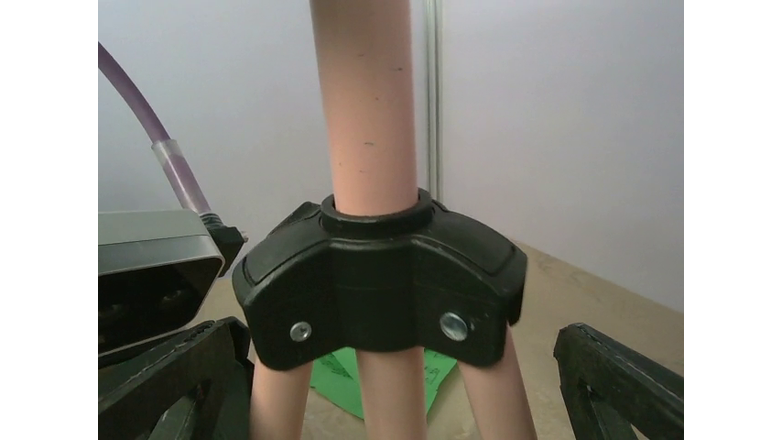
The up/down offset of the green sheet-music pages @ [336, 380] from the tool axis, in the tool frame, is 0.292 m down.
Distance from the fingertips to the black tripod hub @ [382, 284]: 0.034 m.
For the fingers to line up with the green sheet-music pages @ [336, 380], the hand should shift 0.069 m to the left.
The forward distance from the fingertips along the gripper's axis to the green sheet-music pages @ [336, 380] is 0.228 m.
